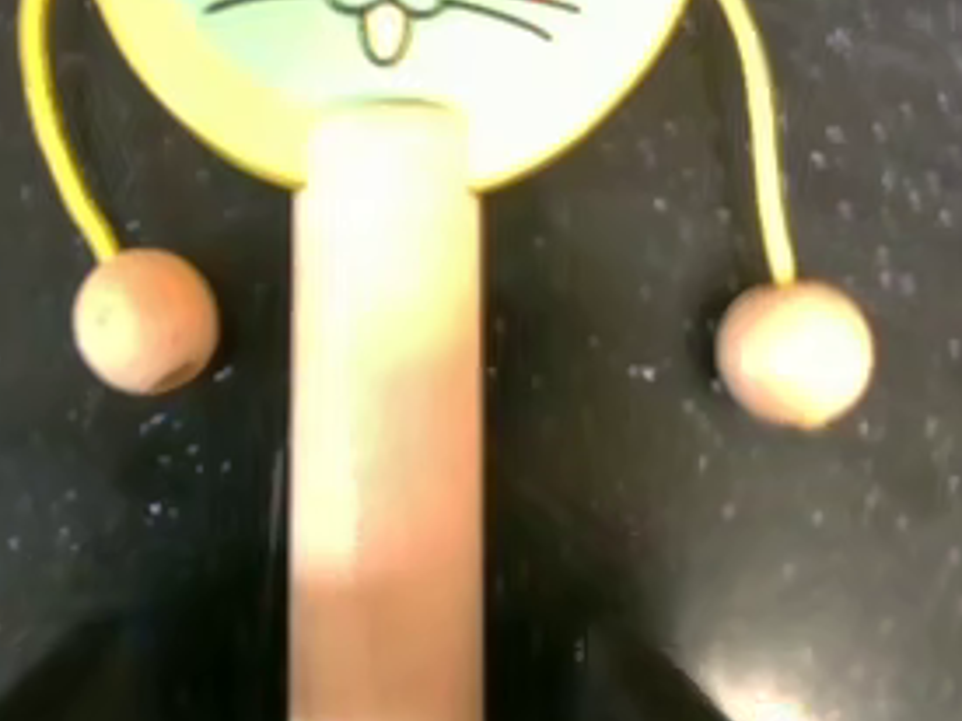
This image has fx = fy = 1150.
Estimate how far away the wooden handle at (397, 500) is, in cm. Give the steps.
Actual size: about 1.5 cm
Edges: (288, 500), (484, 500)
Apparent size = 484 - 288 = 196 px
Depth = focal length * actual size / apparent size = 1150 * 1.5 / 196 = 8.8 cm
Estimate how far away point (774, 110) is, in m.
0.102
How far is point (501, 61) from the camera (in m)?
0.084
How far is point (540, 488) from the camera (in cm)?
10.1
